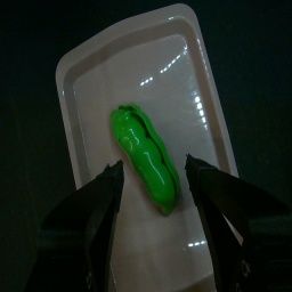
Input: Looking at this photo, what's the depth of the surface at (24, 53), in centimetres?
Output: 19.8 centimetres
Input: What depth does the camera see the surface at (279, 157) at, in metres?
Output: 0.176 metres
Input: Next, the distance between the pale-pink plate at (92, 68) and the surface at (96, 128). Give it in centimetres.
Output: 4.8 centimetres
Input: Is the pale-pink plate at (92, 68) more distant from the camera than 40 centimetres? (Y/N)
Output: N
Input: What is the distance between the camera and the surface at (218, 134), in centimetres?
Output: 17.5 centimetres
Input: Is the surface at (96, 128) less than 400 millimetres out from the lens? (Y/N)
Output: Y
